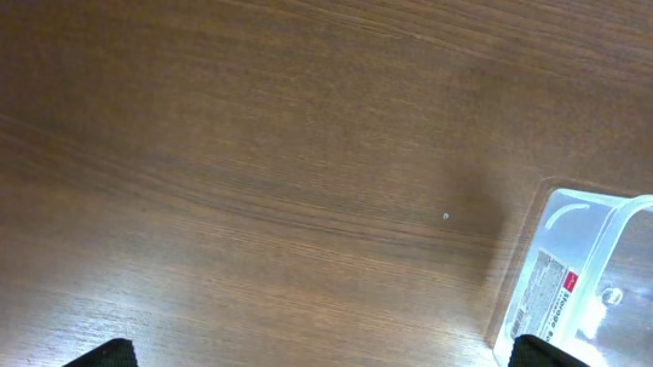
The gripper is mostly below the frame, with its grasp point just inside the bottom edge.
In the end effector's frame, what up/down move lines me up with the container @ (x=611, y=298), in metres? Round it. Move the gripper 0.14 m down.
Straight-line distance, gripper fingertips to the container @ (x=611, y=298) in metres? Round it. Estimated at 0.36 m.
